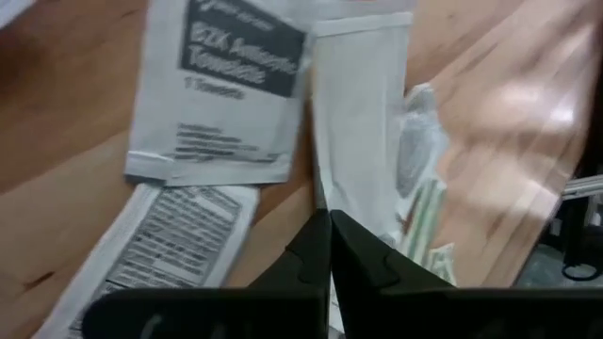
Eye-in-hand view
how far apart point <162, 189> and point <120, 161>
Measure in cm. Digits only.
1
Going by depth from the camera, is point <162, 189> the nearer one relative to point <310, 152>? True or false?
True
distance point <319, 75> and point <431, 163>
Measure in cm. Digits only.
9
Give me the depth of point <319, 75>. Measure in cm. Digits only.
10
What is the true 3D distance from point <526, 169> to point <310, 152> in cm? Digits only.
27
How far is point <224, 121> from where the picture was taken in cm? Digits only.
8
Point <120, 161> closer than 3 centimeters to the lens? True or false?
False
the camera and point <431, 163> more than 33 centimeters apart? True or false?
False
